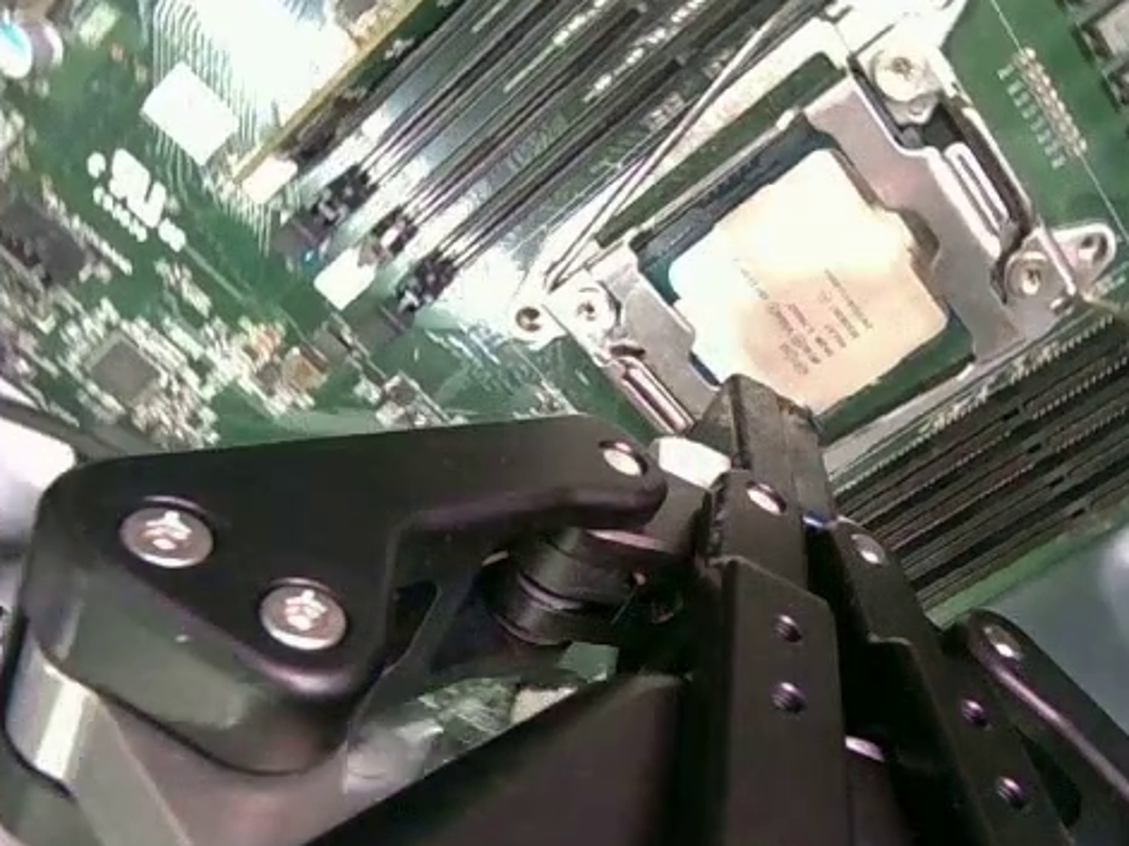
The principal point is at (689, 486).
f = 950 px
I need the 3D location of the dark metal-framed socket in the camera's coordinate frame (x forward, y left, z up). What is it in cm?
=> 16.7, -4.1, 6.9
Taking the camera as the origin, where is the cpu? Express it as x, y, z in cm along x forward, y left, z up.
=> 18.2, -2.5, 3.5
